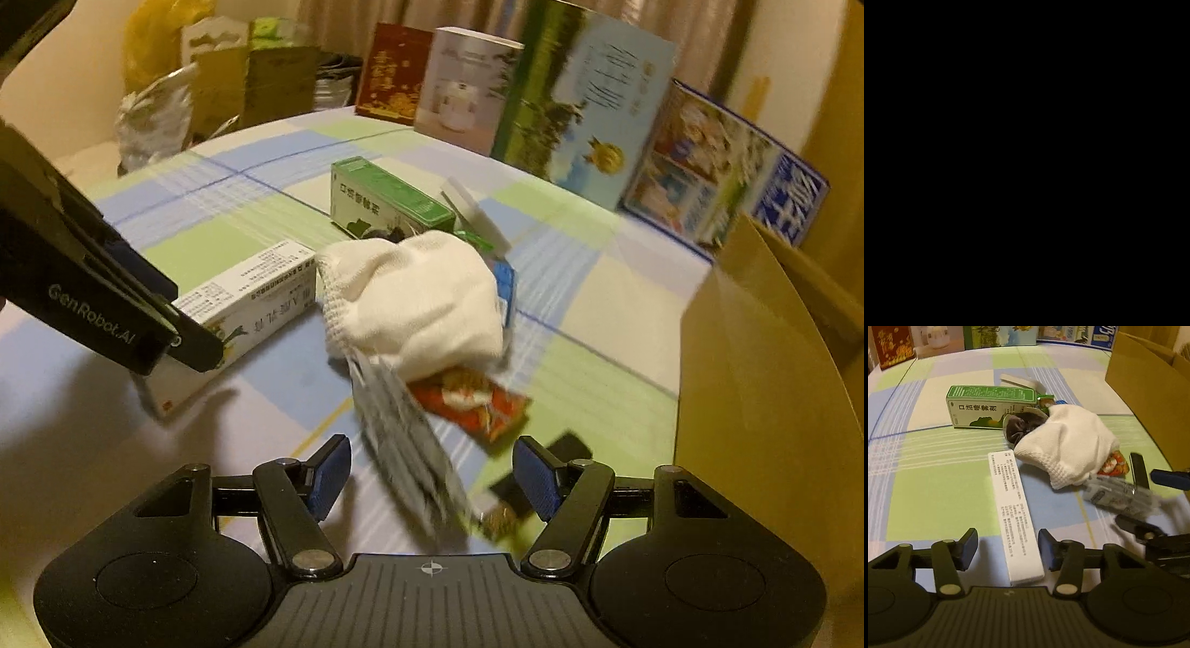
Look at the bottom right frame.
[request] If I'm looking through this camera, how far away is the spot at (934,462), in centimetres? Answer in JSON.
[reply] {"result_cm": 22.9}
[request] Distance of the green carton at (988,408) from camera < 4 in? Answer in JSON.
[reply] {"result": false}
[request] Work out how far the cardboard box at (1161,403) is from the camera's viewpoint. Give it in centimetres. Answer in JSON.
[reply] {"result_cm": 25.0}
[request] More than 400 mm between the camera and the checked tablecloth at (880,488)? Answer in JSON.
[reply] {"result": false}
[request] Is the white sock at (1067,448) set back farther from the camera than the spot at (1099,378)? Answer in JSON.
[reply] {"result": false}
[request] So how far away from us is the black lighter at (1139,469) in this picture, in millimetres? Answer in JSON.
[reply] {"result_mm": 246}
